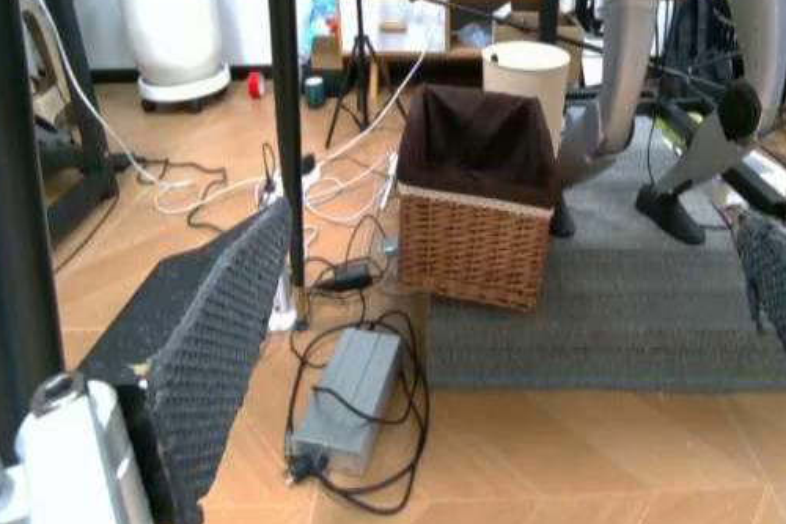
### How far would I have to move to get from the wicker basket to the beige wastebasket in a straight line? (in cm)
approx. 44.9 centimeters

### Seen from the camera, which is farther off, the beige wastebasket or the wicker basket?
the beige wastebasket

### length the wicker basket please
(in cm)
approx. 29.2 centimeters

